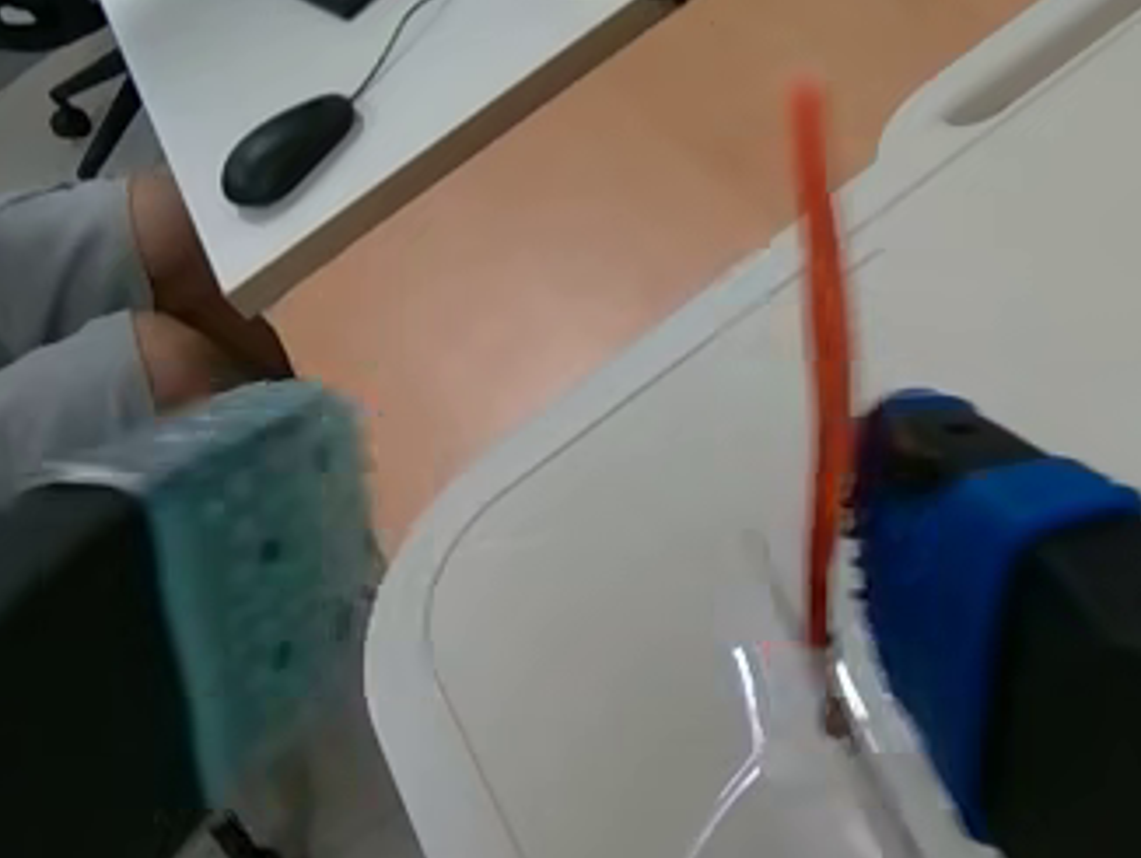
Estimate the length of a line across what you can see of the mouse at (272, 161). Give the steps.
True size: about 10.3 cm
Edge pixels: (227, 196), (350, 103)
Size in the image = sqrt((350 - 227)^2 + (196 - 103)^2) = 154 px
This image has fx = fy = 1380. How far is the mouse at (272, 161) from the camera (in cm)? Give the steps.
Distance = focal length * true size / size in the image = 1380 * 10.3 / 154 = 92.3 cm
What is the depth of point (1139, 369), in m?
0.328
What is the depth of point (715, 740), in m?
0.309
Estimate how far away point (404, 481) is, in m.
0.721
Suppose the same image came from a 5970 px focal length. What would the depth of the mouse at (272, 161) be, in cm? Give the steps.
Distance = focal length * true size / size in the image = 5970 * 10.3 / 154 = 399.3 cm
